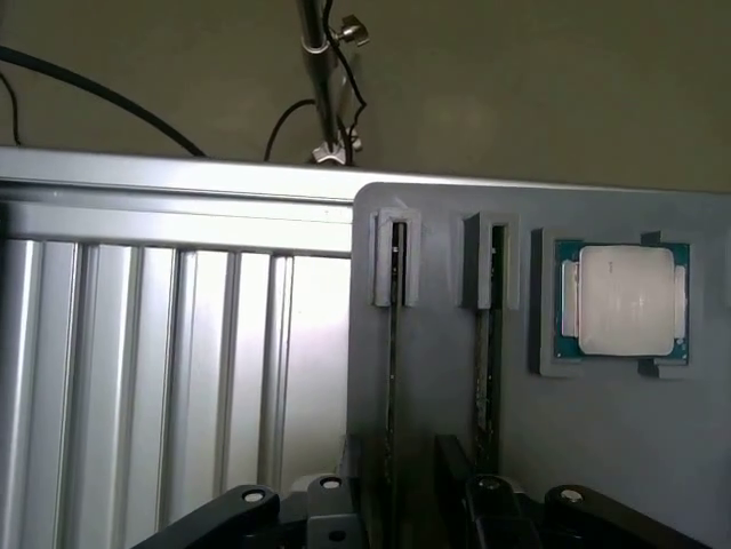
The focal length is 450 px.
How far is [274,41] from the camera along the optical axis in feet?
3.416

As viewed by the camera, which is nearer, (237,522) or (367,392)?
(237,522)

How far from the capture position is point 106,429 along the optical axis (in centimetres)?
18.5

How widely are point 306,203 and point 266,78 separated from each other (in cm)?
97.4

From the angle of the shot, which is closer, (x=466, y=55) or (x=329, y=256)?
(x=329, y=256)

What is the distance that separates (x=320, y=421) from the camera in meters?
0.187

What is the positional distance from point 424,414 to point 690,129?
124.7 centimetres

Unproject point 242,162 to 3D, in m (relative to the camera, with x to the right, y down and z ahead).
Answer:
(-0.052, -0.049, 0.190)

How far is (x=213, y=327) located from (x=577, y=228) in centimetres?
15.5

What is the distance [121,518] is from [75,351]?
72 mm

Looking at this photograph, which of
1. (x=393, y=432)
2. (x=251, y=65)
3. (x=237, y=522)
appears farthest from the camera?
(x=251, y=65)

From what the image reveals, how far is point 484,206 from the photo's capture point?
0.595ft

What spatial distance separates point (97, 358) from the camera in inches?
7.33

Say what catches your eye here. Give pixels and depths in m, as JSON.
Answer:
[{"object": "ram", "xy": [395, 344], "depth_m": 0.175}]

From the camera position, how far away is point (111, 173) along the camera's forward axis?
0.617 feet

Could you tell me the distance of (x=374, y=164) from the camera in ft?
3.407

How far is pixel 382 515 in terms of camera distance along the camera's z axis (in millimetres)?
168

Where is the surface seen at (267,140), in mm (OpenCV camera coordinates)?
(-222, -321, 1031)
